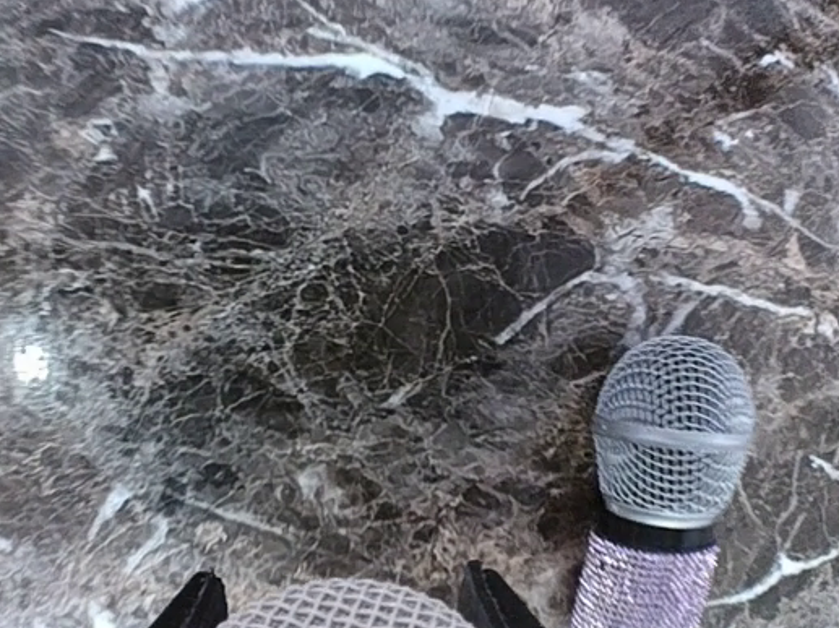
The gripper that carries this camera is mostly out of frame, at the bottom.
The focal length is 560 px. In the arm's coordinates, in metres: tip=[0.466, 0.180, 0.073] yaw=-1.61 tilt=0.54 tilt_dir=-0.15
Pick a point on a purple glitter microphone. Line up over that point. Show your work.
Purple glitter microphone: pixel (675, 404)
Going straight down, the gripper lands at: (343, 598)
Gap right in the picture ~ 0.087 m
Gap up in the picture ~ 0.031 m
Picture right, in the arm's axes = (cos(yaw), sin(yaw)) = (cos(-1.61), sin(-1.61)) = (-0.039, -0.999)
Picture up, in the arm's axes = (-sin(yaw), cos(yaw)) = (0.999, -0.039)
Move = gap right * picture right + gap up * picture up = 0.087 * (-0.039, -0.999) + 0.031 * (0.999, -0.039) = (0.028, -0.088) m
Goal = tip + move = (0.466, 0.180) + (0.028, -0.088) = (0.494, 0.092) m
Distance to move = sqrt(0.028**2 + (-0.088)**2) = 0.092 m
Lined up to begin with (within 0.02 m)? 0.092 >= 0.02, so no
